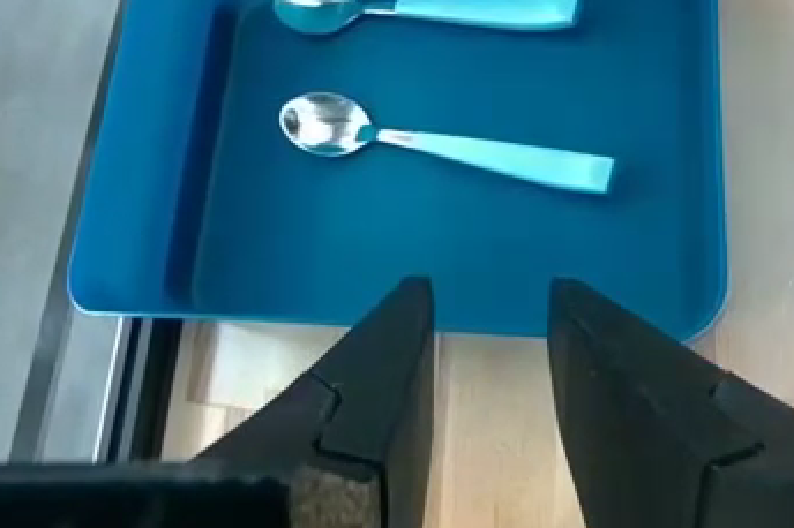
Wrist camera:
what sideways move puts the gripper in line with the blue bin seen at <178, 217>?
0.128 m to the left
how far ahead of the gripper tips is the blue bin seen at <178, 217> along its axis
Roughly 0.232 m
